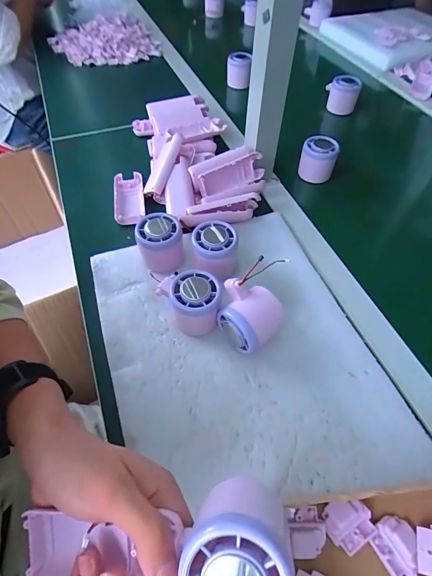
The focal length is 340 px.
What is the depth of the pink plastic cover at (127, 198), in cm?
52.4
